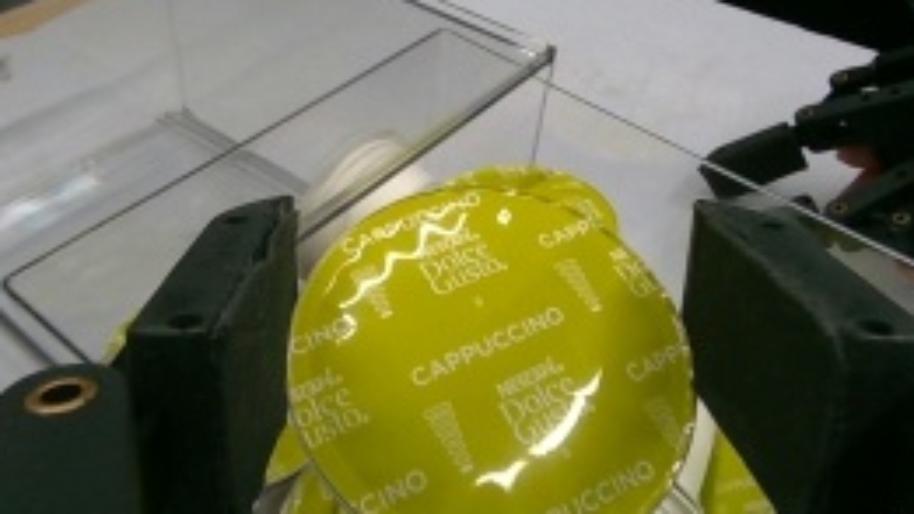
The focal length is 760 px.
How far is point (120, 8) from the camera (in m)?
0.314
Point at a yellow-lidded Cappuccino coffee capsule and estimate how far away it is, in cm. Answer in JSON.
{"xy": [488, 379], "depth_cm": 8.1}
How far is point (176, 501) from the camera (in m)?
0.072
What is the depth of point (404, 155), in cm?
17.9
